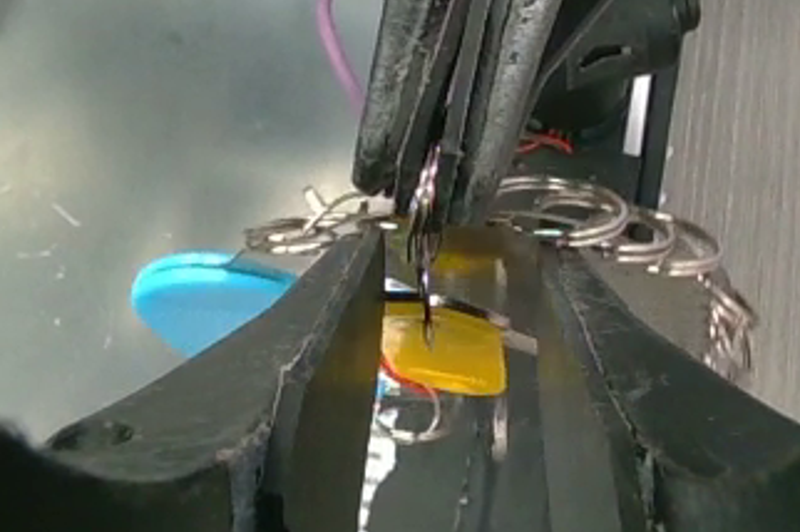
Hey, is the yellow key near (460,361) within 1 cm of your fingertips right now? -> No
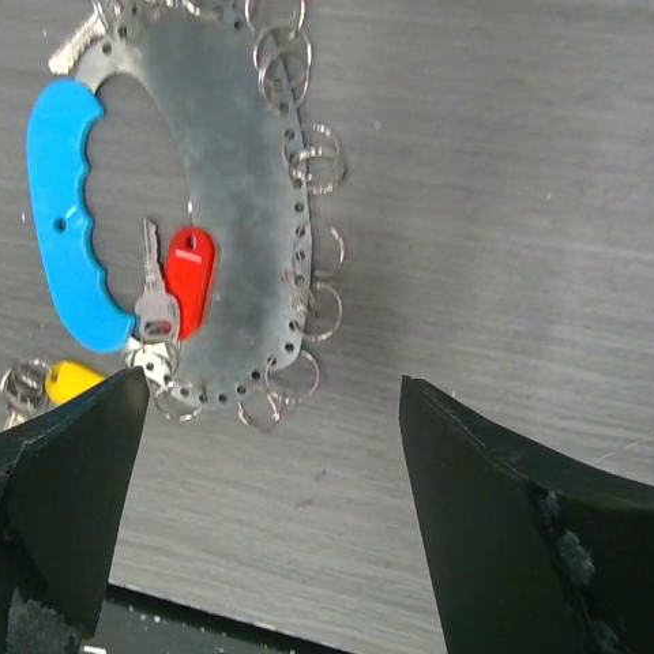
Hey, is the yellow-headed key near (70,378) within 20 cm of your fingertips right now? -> Yes
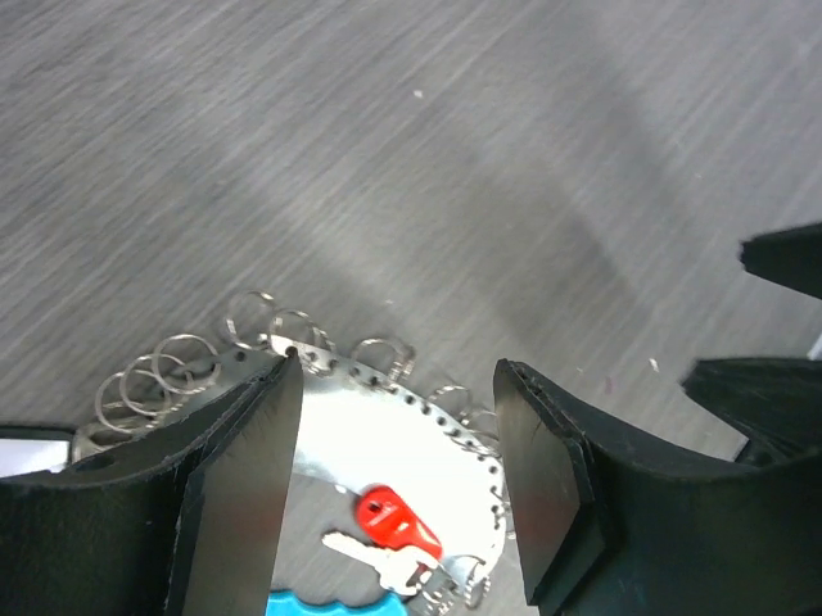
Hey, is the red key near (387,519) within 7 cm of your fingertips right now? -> No
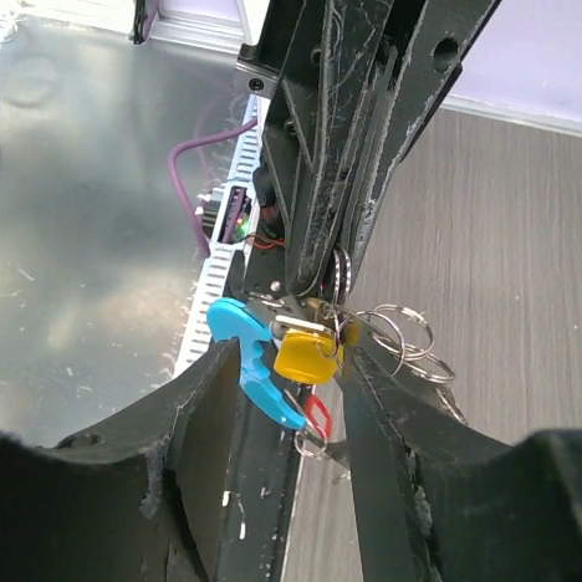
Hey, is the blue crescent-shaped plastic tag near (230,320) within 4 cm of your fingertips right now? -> No
